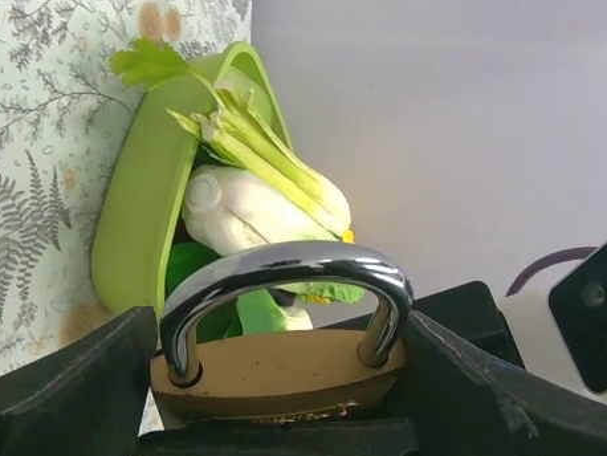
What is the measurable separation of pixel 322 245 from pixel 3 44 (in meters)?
0.29

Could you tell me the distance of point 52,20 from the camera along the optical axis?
0.34 meters

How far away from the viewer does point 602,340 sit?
17.4 centimetres

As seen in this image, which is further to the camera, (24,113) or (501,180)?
(501,180)

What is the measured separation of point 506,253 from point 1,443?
2.346ft

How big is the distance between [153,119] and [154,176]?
60mm

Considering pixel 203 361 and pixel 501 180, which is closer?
pixel 203 361

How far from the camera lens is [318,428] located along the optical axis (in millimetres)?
147

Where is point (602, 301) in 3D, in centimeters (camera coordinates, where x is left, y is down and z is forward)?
(-9.9, 2.5, 17.4)

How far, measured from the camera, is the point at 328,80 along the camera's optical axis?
0.71 metres

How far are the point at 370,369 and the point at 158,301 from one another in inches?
9.97

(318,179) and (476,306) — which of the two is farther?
(318,179)

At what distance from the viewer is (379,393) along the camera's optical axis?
0.14m

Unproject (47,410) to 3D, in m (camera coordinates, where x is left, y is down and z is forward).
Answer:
(0.041, 0.029, 0.079)

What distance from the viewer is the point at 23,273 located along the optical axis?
335 mm

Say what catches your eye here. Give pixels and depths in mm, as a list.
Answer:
- silver shackle (285,264): 96 mm

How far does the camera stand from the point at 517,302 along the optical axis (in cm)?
19.8

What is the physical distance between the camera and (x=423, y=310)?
182mm
